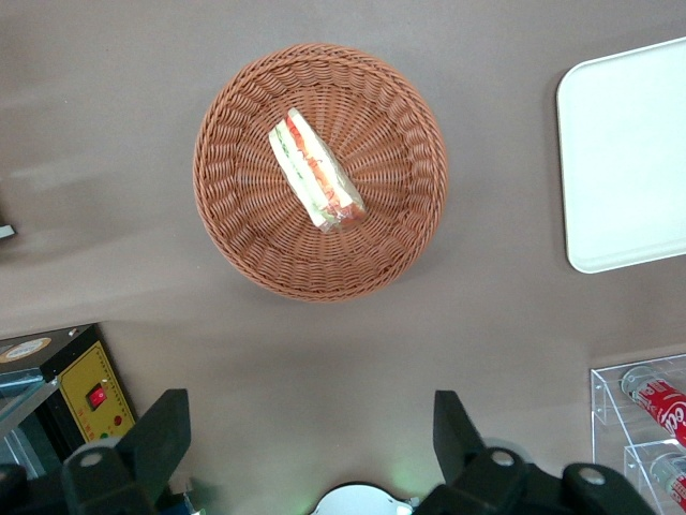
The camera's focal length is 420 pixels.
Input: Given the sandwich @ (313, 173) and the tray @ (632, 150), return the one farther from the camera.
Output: the tray
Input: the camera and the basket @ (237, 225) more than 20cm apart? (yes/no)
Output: yes
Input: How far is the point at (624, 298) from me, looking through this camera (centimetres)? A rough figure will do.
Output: ~58cm
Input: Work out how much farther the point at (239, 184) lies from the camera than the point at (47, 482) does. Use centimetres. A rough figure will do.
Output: ~42cm
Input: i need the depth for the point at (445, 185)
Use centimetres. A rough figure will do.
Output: ~47cm
